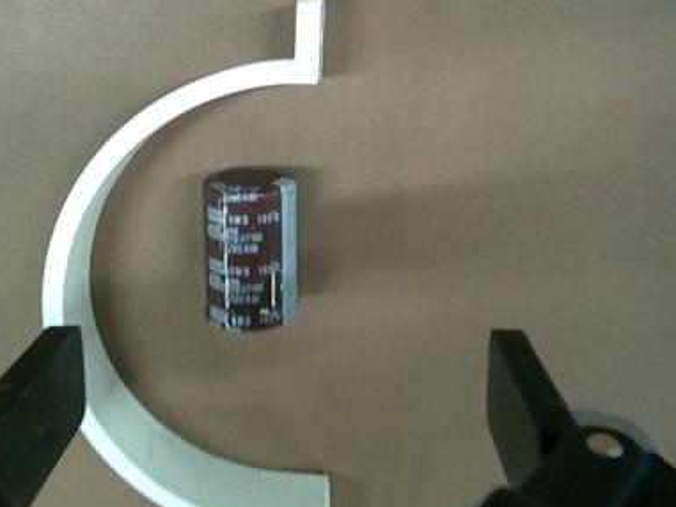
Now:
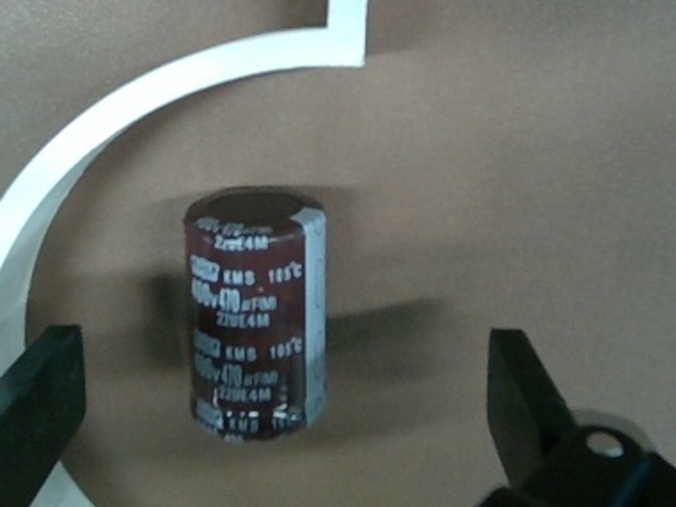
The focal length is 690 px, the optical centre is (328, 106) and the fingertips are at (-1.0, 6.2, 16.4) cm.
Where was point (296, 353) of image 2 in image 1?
[276, 272]
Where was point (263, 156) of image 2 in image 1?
[256, 144]
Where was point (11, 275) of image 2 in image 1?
[86, 229]
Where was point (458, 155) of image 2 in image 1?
[389, 143]
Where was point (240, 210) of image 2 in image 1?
[239, 178]
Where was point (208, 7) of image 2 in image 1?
[219, 44]
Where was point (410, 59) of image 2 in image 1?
[354, 79]
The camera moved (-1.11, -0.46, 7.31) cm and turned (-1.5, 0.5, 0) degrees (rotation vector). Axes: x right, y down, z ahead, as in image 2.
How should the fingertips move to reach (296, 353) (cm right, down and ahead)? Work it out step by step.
In image 1: (276, 272)
Lens distortion: small
With the camera's turn undone = (276, 272) rotated by (1.5, -0.5, 0) degrees = (270, 253)
Shift in y = 253 - 353 = -100 px
Pixels from centre = 253 - 106 = 147 px
Depth = (focal length * move down - pixels from centre * move ahead) / shift = (690 * (-0.46) - 147 * 7.31) / (-100) = (-317.4 - 1074.57) / (-100) = -1391.97 / (-100) = 13.9 cm
Right of the camera = (x - centre x) * depth / focal length = (296 - 328) * 13.9 / 690 = -0.6 cm
Down from the camera = (y - centre y) * depth / focal length = (353 - 106) * 13.9 / 690 = 5.0 cm
Offset = (right, down, depth) - fingertips = (-0.6, 5.0, 13.9) - (-1.0, 6.2, 16.4) = (0.4, -1.2, -2.5) cm
Between the fingers? maybe
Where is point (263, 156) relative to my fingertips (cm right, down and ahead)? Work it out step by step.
In image 1: (256, 144)
Lens distortion: small
With the camera's turn undone = (256, 144) rotated by (1.5, -0.5, 0) degrees = (250, 126)
Shift in y = 126 - 156 = -30 px
Pixels from centre = 126 - 106 = 20 px
Depth = (focal length * move down - pixels from centre * move ahead) / shift = (690 * (-0.46) - 20 * 7.31) / (-30) = (-317.4 - 146.2) / (-30) = -463.6 / (-30) = 15.5 cm
Right of the camera = (x - centre x) * depth / focal length = (263 - 328) * 15.5 / 690 = -1.5 cm
Down from the camera = (y - centre y) * depth / focal length = (156 - 106) * 15.5 / 690 = 1.1 cm
Offset = (right, down, depth) - fingertips = (-1.5, 1.1, 15.5) - (-1.0, 6.2, 16.4) = (-0.5, -5.1, -0.9) cm
Between the fingers? no
